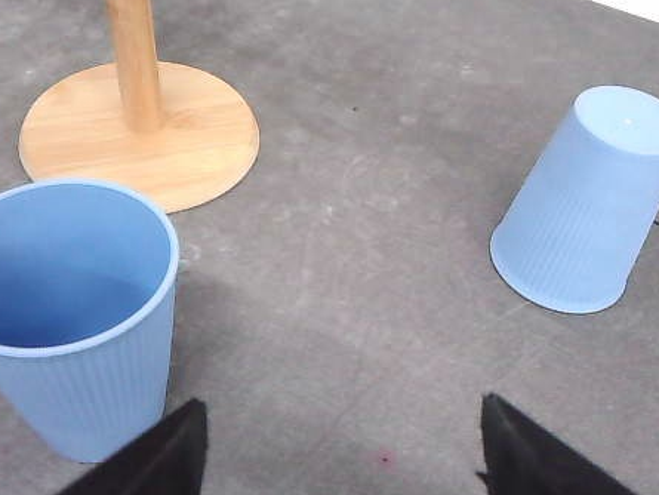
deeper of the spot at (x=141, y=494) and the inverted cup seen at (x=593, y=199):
The inverted cup seen at (x=593, y=199).
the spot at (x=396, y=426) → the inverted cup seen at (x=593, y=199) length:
15.0 centimetres.
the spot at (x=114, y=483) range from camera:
9.1 centimetres.
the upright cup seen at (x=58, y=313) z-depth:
30.5 centimetres.
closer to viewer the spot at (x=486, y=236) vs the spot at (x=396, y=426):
The spot at (x=396, y=426).
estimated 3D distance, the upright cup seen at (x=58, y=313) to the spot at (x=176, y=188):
13.1 centimetres.
